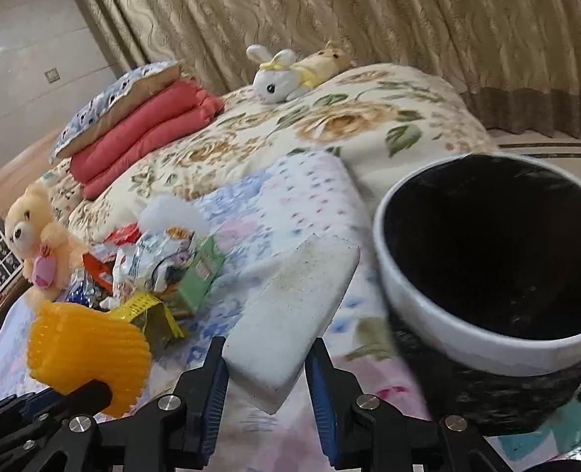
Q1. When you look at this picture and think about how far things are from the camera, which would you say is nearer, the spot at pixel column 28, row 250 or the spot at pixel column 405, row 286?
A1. the spot at pixel column 405, row 286

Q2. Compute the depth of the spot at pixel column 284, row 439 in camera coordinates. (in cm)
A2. 14.0 centimeters

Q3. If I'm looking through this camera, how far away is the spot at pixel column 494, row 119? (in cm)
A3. 127.3 centimeters

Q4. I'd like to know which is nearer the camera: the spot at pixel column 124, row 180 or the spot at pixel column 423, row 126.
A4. the spot at pixel column 423, row 126

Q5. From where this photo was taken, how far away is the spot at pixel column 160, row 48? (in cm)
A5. 144.9 centimeters

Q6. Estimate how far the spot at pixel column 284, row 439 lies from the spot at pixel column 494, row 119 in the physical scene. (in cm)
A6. 176.3 centimeters

